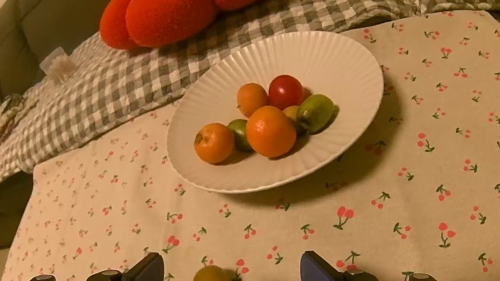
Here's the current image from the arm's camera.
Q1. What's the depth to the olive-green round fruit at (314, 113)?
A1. 9.1in from the camera.

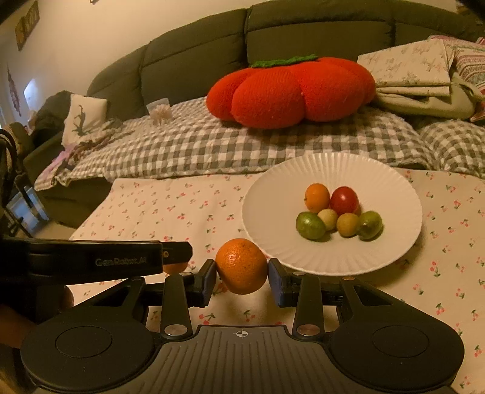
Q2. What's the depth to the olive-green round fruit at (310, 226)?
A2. 9.0in from the camera.

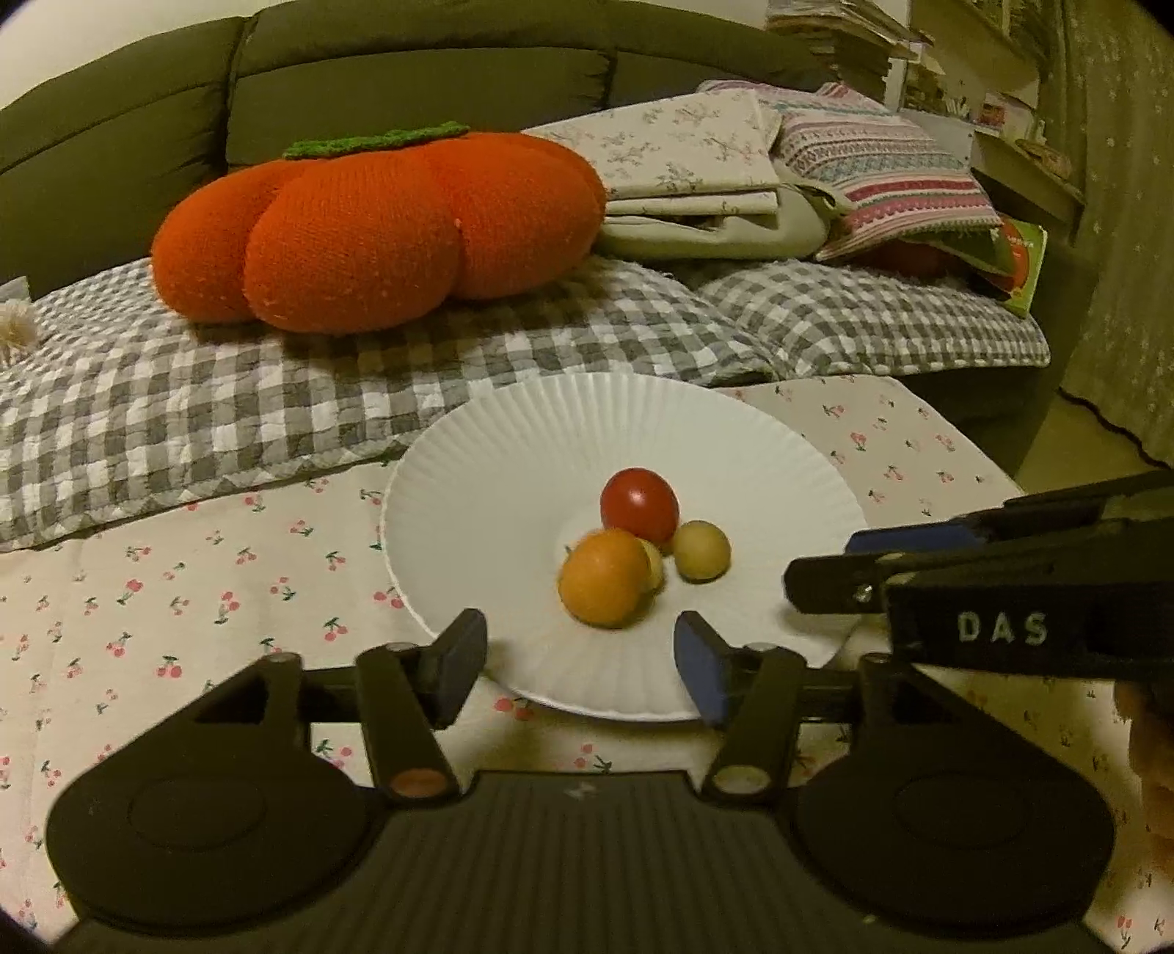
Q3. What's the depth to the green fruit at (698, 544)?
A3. 9.1in from the camera.

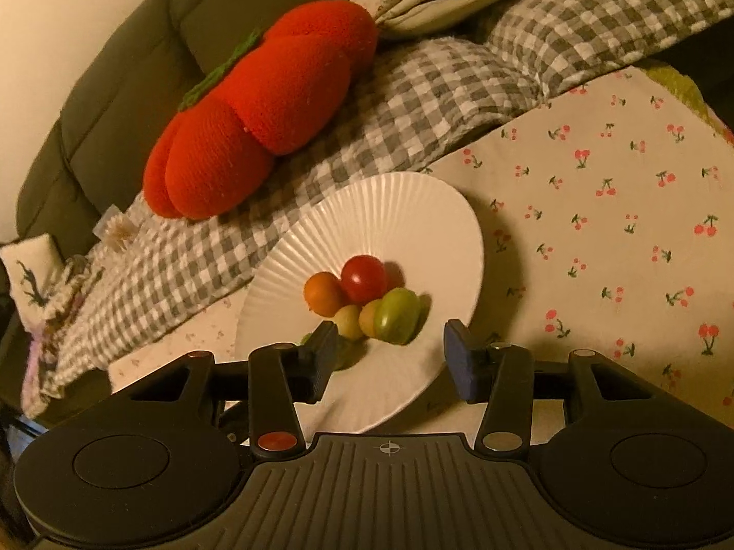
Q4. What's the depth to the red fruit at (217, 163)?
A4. 13.4in from the camera.

